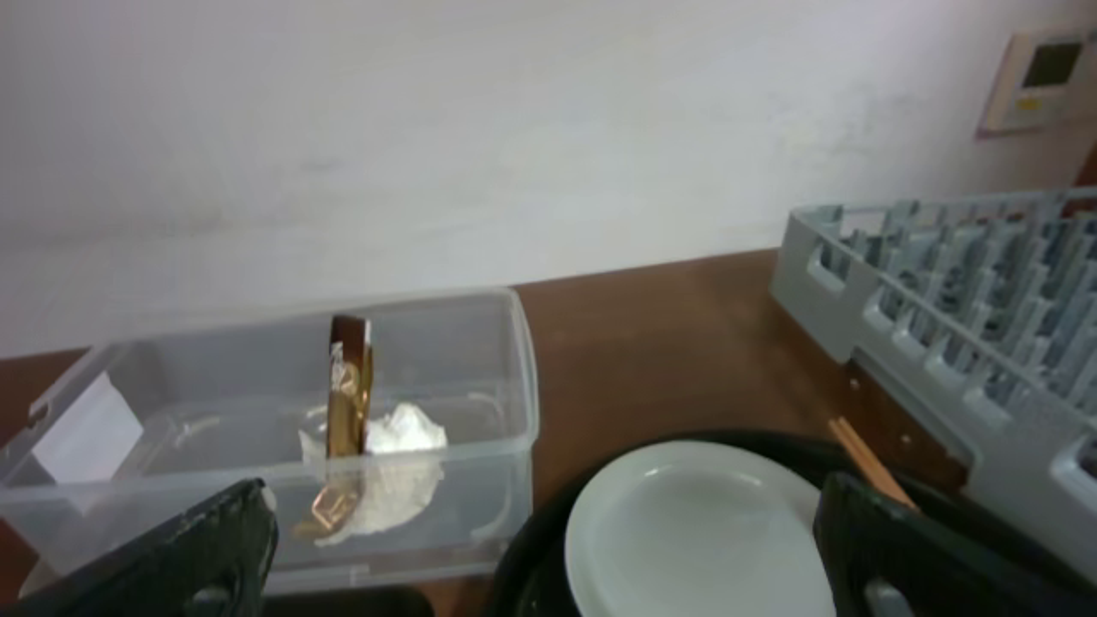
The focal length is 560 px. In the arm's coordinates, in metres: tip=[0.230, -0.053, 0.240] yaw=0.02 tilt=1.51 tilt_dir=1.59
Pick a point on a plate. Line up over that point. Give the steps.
Plate: pixel (688, 542)
Spot straight below the gripper: below the picture
Offset right in the picture ≈ 0.091 m
Offset up in the picture ≈ 0.178 m
Picture right, in the arm's axes = (cos(yaw), sin(yaw)) = (cos(0.02), sin(0.02)) = (1.000, 0.020)
Picture up, in the arm's axes = (-sin(yaw), cos(yaw)) = (-0.020, 1.000)
Move = offset right · picture right + offset up · picture up = 0.091 · (1.000, 0.020) + 0.178 · (-0.020, 1.000) = (0.087, 0.180) m
Target = tip + move = (0.230, -0.053) + (0.087, 0.180) = (0.317, 0.127) m
Length of the move = √(0.087² + 0.180²) = 0.200 m
Lined up before the move (within 0.02 m)? 0.200 ≥ 0.02, so no
